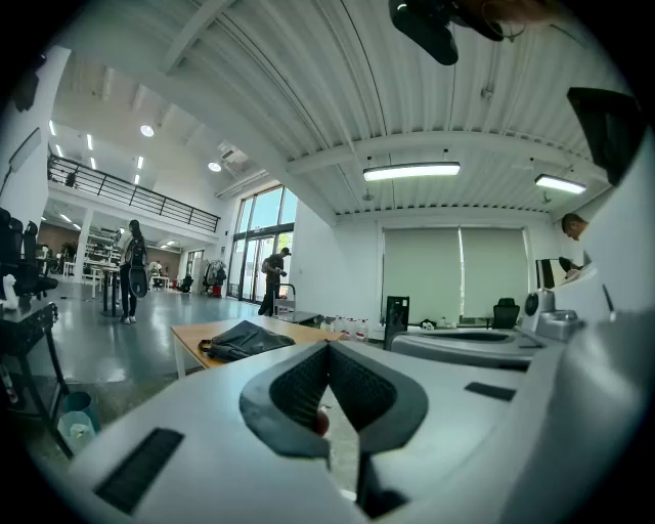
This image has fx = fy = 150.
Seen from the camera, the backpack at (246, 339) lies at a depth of 81 cm.
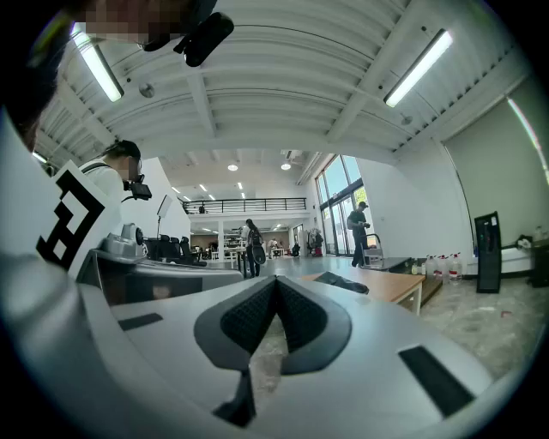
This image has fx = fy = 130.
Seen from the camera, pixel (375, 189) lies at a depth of 318 cm.
